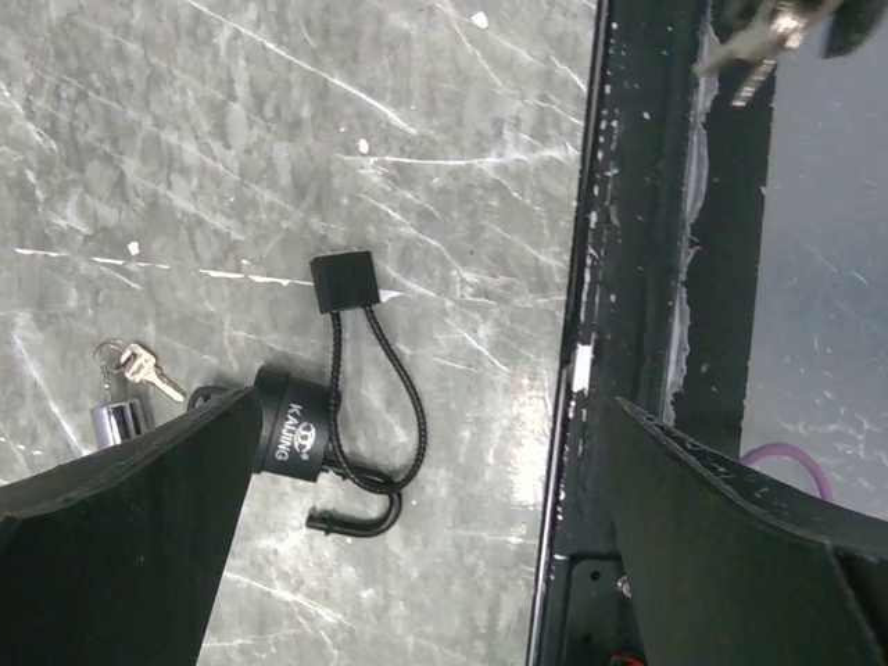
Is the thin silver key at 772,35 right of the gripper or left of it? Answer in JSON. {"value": "right"}
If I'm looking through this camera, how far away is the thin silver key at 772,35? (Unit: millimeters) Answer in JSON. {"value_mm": 109}
